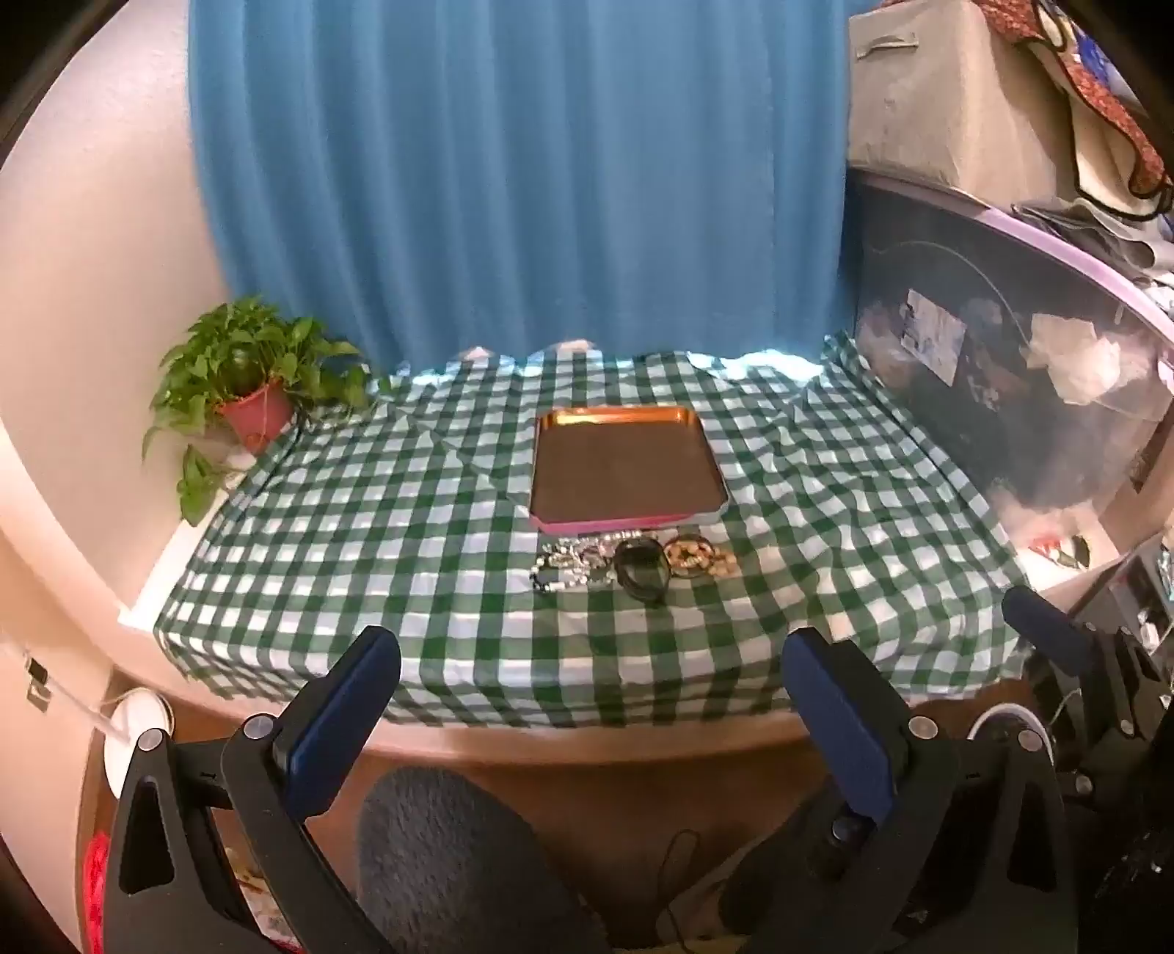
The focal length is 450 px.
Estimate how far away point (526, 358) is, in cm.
87.2
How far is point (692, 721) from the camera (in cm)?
49.4
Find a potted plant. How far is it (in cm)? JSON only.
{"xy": [246, 369], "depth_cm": 59.9}
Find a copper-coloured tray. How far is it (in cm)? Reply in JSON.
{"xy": [609, 468], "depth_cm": 63.2}
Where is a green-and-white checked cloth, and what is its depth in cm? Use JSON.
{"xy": [389, 514], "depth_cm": 58.1}
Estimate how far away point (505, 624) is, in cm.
45.4
